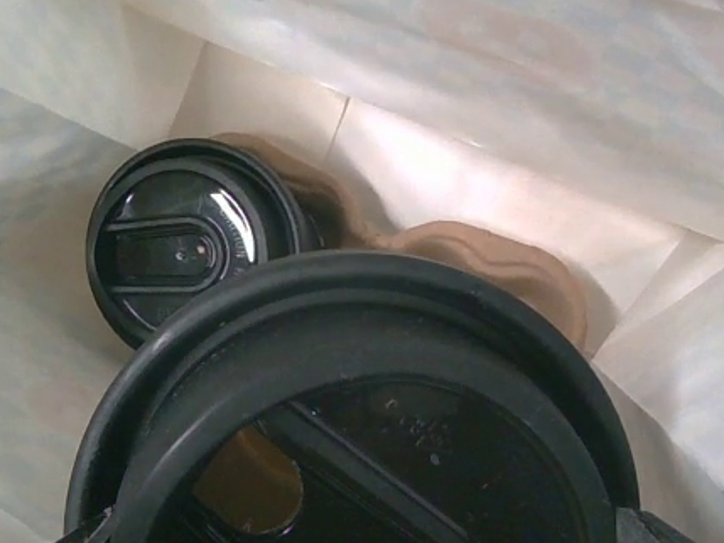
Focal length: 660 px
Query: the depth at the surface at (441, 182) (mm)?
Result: 382 millimeters.
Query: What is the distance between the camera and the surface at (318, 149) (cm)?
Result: 39.8 centimeters.
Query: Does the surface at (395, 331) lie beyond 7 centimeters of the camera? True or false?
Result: True.
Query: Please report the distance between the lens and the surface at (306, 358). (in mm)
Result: 82 millimeters.
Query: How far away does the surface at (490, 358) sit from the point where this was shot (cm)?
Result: 8.8 centimeters.
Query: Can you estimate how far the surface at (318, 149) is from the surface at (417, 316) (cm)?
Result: 31.5 centimeters.
